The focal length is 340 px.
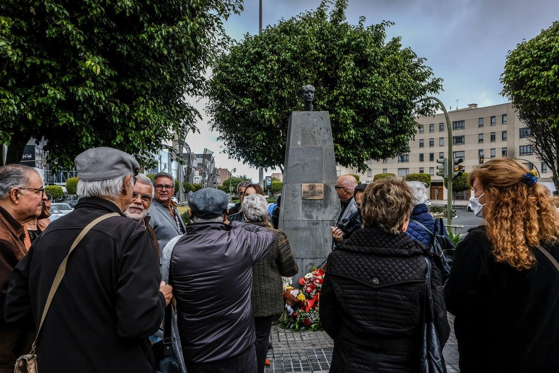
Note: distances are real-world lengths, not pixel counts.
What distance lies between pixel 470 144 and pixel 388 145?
51.8 metres

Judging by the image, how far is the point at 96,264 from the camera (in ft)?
4.97

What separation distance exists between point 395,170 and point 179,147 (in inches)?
2186

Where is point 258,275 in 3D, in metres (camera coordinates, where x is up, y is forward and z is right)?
(-0.76, 2.96, -0.18)

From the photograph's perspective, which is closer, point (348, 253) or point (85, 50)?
point (348, 253)

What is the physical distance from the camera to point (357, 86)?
1501 centimetres

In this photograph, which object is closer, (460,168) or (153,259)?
(153,259)

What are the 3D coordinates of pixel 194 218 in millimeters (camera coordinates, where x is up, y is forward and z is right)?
(-220, 2352, -583)

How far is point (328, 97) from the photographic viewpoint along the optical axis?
14594 mm

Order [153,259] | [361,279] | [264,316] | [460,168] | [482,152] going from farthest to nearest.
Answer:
[482,152] > [460,168] > [264,316] > [361,279] > [153,259]

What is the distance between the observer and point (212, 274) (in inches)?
82.4

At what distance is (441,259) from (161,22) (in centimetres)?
670

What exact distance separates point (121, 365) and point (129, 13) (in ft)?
20.2

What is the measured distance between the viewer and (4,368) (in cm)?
189

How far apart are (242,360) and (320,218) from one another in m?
4.19

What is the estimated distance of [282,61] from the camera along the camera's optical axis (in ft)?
48.4

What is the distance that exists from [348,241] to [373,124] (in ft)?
47.0

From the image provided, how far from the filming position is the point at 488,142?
57219 millimetres

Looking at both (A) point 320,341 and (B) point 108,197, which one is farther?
(A) point 320,341

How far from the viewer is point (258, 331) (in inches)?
116

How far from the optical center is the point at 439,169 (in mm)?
17422

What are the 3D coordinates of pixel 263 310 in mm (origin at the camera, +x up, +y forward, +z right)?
(-1037, 2885, -131)

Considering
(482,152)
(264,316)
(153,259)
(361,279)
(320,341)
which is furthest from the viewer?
(482,152)
